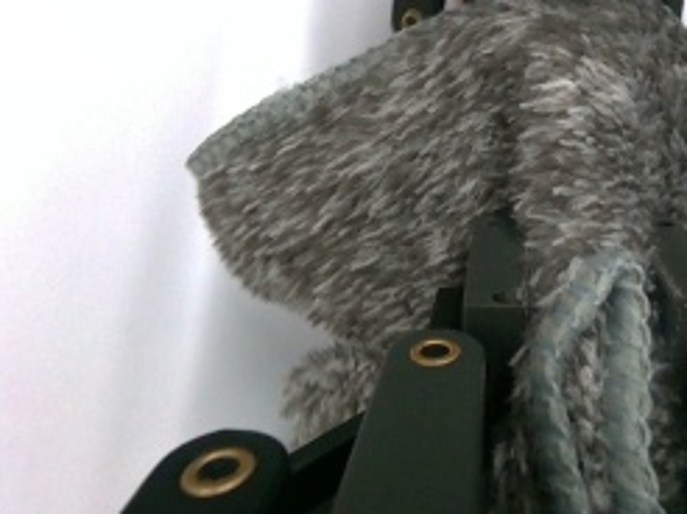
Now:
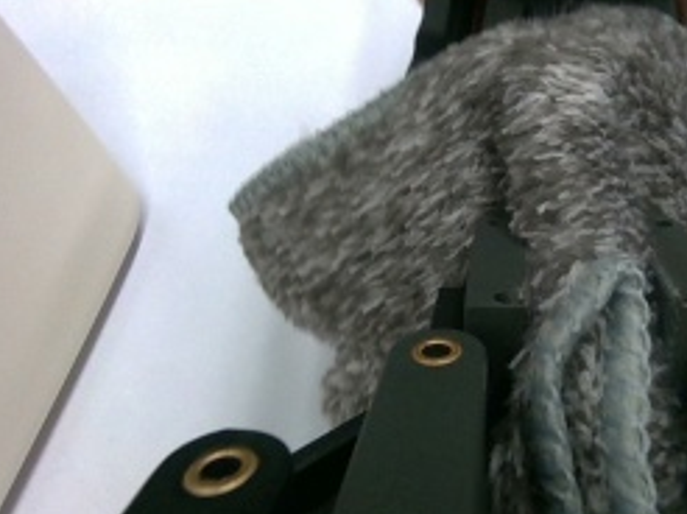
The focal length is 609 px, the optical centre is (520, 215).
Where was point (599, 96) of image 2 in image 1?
moved
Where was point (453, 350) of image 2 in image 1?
on the gripper
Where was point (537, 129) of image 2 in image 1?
moved
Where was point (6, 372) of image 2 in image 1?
out of view
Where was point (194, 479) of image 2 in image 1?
on the gripper
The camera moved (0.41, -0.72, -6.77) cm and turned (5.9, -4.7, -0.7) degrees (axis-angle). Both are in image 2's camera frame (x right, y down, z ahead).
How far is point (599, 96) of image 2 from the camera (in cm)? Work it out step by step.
Match in image 1: it moved, so can't triangulate
Depth by eye ≈ 9.5 cm
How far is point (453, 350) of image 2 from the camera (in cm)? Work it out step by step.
Match in image 1: it moves with the camera, so can't triangulate
Depth by eye ≈ 7.2 cm
